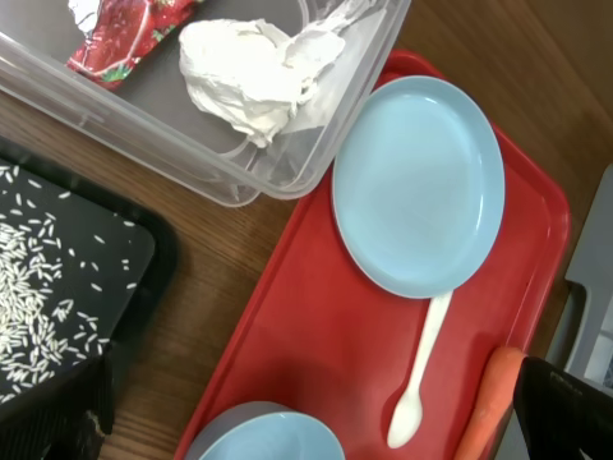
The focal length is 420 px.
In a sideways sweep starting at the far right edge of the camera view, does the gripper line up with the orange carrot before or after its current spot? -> before
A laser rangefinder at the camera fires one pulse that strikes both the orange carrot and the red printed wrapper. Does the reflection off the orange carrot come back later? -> yes
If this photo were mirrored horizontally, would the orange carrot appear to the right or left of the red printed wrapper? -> left
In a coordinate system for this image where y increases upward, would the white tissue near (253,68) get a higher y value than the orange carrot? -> yes
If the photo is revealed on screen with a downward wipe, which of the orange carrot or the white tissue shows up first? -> the white tissue
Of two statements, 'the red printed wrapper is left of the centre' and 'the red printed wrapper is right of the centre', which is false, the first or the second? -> the second
